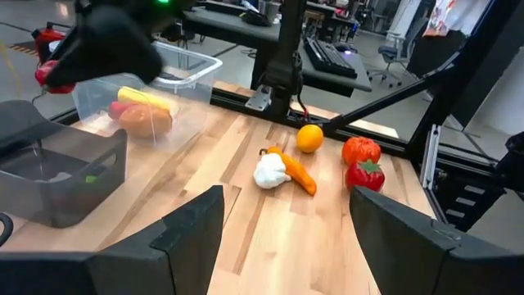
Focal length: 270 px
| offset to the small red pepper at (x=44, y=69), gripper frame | left 22.5 cm / up 4.2 cm / forward 16.9 cm |
